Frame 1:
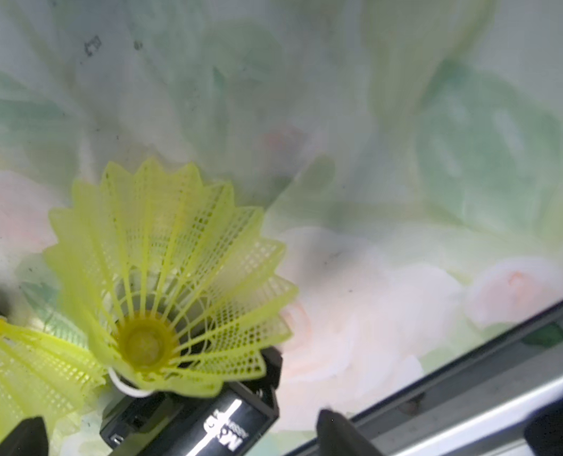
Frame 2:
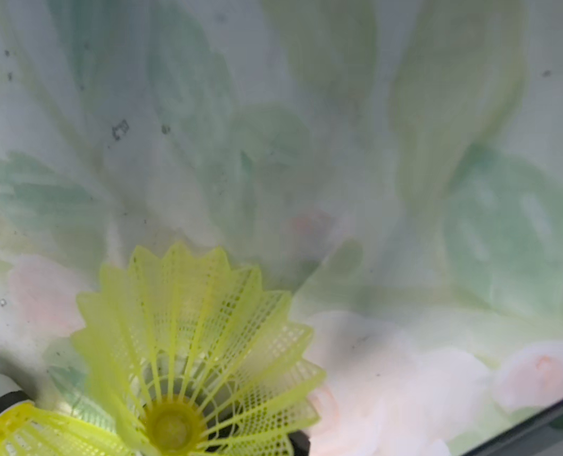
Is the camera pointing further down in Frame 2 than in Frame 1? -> no
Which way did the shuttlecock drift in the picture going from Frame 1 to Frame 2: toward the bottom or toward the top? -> toward the bottom
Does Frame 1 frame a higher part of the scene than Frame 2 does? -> no
